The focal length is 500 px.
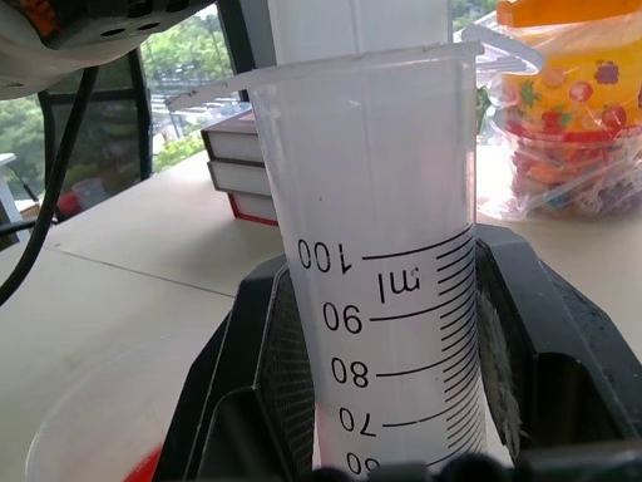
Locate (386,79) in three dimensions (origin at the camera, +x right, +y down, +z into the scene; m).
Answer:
(0.008, -0.021, 0.063)

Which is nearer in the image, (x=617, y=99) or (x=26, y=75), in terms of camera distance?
(x=26, y=75)

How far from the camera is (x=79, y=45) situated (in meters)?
0.131

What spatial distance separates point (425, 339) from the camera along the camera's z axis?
0.250 ft

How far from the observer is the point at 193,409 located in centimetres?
6.3

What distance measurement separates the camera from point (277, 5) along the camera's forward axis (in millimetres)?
70

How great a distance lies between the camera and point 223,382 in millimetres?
63

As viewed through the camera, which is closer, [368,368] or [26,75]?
[368,368]

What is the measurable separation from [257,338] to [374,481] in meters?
0.023

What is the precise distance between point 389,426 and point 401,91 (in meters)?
0.052

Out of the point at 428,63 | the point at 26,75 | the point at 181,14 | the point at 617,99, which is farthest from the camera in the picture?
the point at 617,99

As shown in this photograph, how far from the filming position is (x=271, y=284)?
80 millimetres

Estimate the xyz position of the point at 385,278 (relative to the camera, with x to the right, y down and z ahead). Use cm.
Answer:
(0.9, 0.5, 7.2)

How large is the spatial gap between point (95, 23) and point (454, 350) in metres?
0.108

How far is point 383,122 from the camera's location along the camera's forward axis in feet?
0.214

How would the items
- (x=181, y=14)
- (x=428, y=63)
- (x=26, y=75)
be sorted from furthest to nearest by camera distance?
1. (x=26, y=75)
2. (x=181, y=14)
3. (x=428, y=63)

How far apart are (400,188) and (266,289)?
0.089 feet

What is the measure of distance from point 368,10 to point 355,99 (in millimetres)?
12

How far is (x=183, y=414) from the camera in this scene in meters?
0.063

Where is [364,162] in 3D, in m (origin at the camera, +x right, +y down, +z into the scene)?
(0.006, -0.011, 0.067)

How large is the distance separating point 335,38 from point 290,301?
0.042 metres

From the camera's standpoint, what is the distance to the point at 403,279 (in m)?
0.072

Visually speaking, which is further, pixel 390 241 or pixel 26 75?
pixel 26 75
